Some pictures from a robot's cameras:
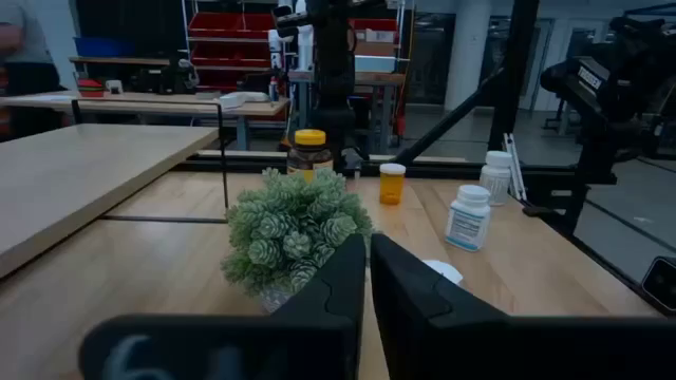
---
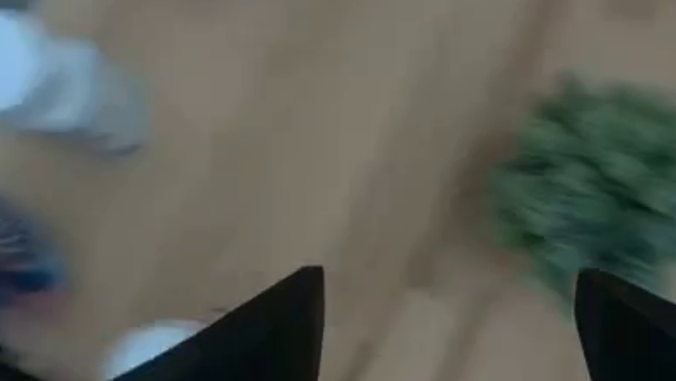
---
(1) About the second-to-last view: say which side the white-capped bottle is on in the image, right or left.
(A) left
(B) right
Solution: (B)
